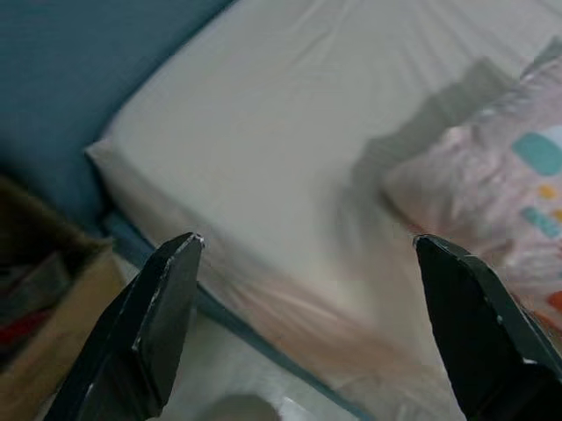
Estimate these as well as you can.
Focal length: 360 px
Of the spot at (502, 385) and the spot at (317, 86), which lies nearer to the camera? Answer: The spot at (502, 385)
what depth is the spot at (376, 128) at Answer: About 502 mm
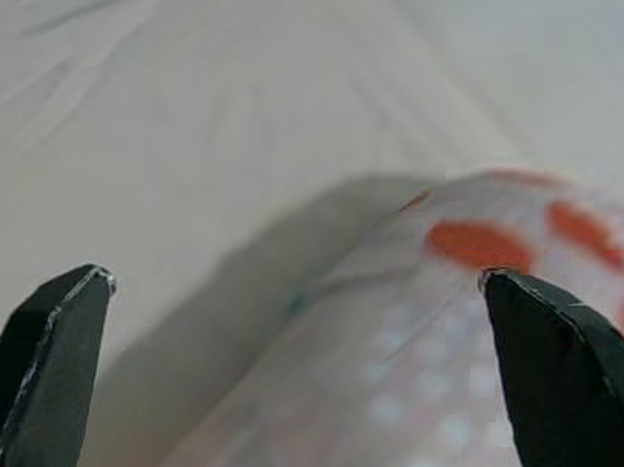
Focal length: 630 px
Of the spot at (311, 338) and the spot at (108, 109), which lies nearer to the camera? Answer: The spot at (311, 338)
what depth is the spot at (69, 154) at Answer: About 326 mm
